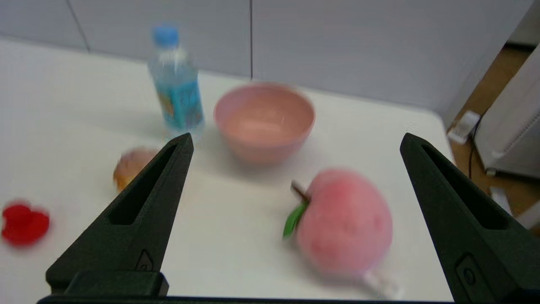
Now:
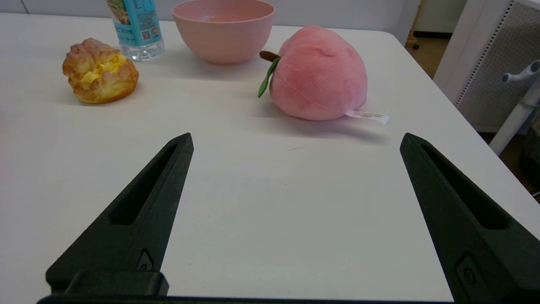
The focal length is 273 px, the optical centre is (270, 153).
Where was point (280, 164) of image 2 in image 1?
out of view
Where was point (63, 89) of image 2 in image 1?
[112, 178]
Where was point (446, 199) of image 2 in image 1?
on the gripper
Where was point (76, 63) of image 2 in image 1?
[124, 177]
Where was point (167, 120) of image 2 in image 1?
[197, 240]
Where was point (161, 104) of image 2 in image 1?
[194, 214]
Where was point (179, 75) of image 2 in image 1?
[214, 168]
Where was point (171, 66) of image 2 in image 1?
[209, 151]
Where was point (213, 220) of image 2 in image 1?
out of view
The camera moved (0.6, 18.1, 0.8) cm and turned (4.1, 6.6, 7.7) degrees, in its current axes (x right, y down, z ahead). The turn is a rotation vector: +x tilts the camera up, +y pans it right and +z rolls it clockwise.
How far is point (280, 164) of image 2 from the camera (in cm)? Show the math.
Match in image 1: out of view, so can't triangulate
Depth: about 25.3 cm
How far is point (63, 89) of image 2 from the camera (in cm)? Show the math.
Match in image 1: (112, 178)
Lens distortion: small
With the camera's turn undone = (112, 178) rotated by (-4.1, -6.6, -7.7) degrees = (71, 226)
Disparity in y = 226 - 89 = 137 px
Pixels from centre = 226 - 153 = 73 px
Depth = (focal length * move down - pixels from centre * move ahead) / disparity = (273 * 18.1 - 73 * 0.8) / 137 = (4941.3 - 58.4) / 137 = 4882.9 / 137 = 35.6 cm
